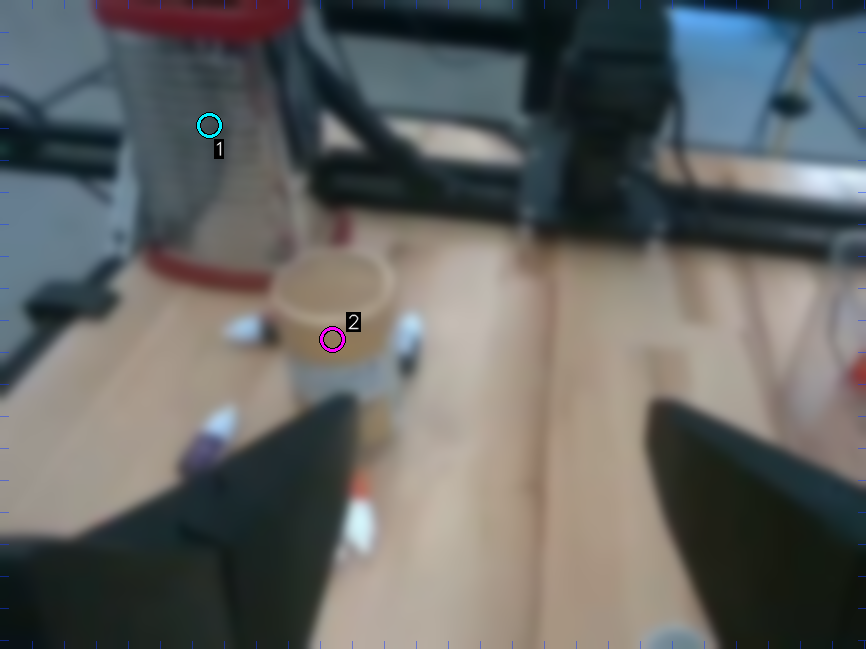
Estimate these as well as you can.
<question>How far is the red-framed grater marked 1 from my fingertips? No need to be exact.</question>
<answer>368 mm</answer>
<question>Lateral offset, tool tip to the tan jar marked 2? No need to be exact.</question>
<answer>Left by 69 mm</answer>
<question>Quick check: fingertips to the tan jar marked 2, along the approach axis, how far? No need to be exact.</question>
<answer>163 mm</answer>
